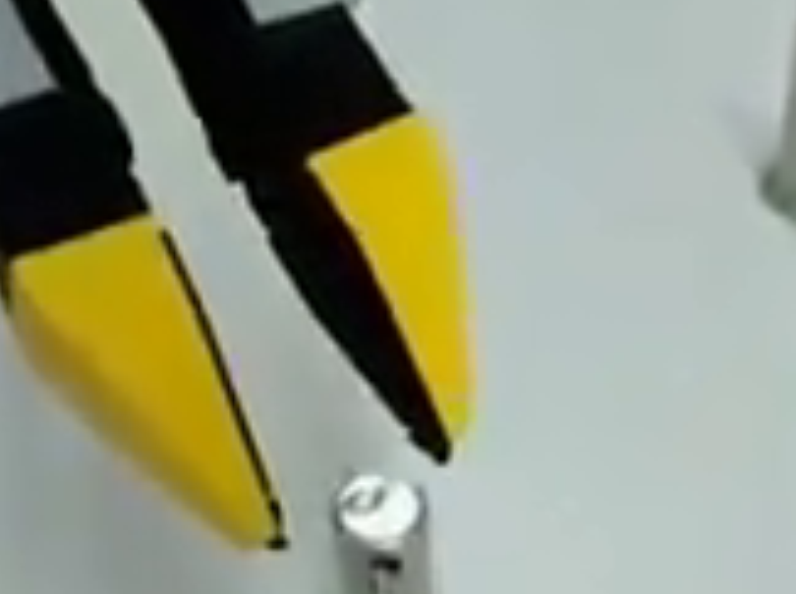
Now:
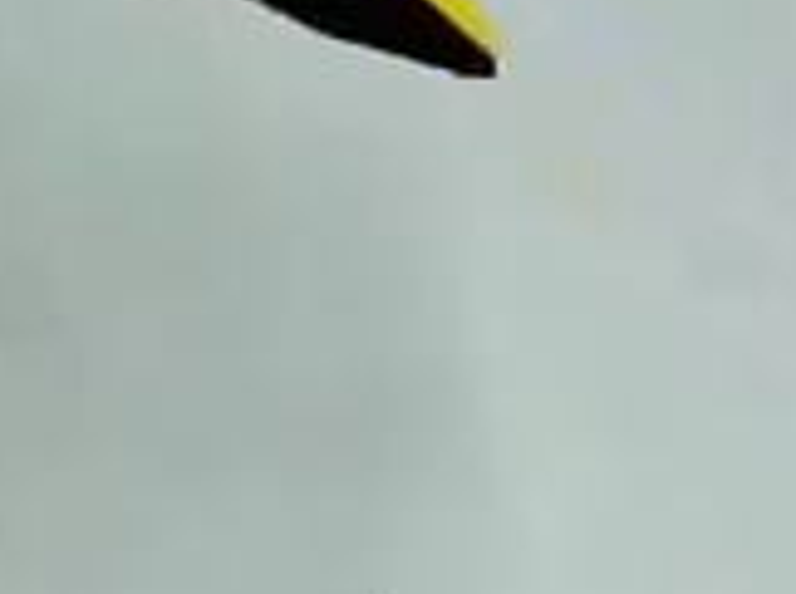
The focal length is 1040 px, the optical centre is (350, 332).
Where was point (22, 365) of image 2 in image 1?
hidden
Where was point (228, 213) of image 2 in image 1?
[195, 198]
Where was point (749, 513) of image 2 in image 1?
[639, 390]
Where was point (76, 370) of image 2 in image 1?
hidden
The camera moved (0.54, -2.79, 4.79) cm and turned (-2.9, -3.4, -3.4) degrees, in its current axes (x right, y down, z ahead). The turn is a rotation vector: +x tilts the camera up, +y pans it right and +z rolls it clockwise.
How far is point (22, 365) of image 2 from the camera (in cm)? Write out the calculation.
Same point in image 1: hidden, so can't triangulate
Depth by eye: about 22.9 cm
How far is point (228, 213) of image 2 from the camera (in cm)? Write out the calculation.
Same point in image 1: (195, 198)
Lens distortion: small
Corrected for the turn = (195, 198) rotated by (2.9, 3.4, 3.4) degrees = (266, 138)
Disparity in y = 138 - 213 = -75 px
Pixels from centre = 138 - 332 = -194 px
Depth = (focal length * move down - pixels from centre * move ahead) / disparity = (1040 * (-2.79) - (-194) * 4.79) / (-75) = (-2901.6 - (-929.26)) / (-75) = -1972.34 / (-75) = 26.3 cm
